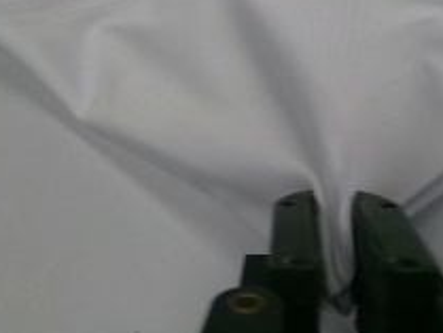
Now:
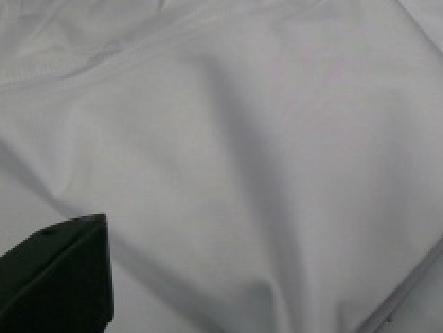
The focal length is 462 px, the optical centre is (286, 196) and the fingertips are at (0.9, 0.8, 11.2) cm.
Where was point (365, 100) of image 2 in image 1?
[396, 32]
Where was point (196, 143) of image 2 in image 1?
[224, 68]
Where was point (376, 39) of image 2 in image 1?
out of view
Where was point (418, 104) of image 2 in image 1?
out of view
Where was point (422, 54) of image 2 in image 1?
out of view
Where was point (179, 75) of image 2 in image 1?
out of view
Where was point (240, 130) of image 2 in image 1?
[268, 57]
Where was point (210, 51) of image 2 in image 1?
out of view
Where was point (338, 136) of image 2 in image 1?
[367, 68]
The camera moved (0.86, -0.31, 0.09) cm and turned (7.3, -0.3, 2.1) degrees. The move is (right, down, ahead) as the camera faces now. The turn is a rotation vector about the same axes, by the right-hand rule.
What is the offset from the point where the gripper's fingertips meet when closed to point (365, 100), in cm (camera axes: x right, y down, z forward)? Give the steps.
In image 1: (396, 32)
Lens distortion: small
Without the rotation = (396, 32) rotated by (-7.3, 0.3, -2.1) degrees = (390, 92)
Shift in x = 390 - 365 = 25 px
Pixels from centre = 390 - 286 = 104 px
Depth = (focal length * move right - pixels from centre * move ahead) / shift = (462 * 0.86 - 104 * 0.09) / 25 = (397.32 - 9.36) / 25 = 387.96 / 25 = 15.5 cm
Right of the camera = (x - centre x) * depth / focal length = (365 - 286) * 15.5 / 462 = 2.7 cm
Down from the camera = (y - centre y) * depth / focal length = (100 - 196) * 15.5 / 462 = -3.2 cm
Offset = (right, down, depth) - fingertips = (2.7, -3.2, 15.5) - (0.9, 0.8, 11.2) = (1.8, -4.0, 4.3) cm
Is that point where the fingertips would close? no
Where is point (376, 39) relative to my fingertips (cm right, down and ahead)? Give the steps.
In image 1: out of view, so can't triangulate
Depth ~ 17.5 cm
Right of the camera = (x - centre x) * depth / focal length = (376 - 286) * 17.5 / 462 = 3.4 cm
Down from the camera = (y - centre y) * depth / focal length = (39 - 196) * 17.5 / 462 = -5.9 cm
Offset = (right, down, depth) - fingertips = (3.4, -5.9, 17.5) - (0.9, 0.8, 11.2) = (2.5, -6.7, 6.3) cm
Is that point where the fingertips would close? no
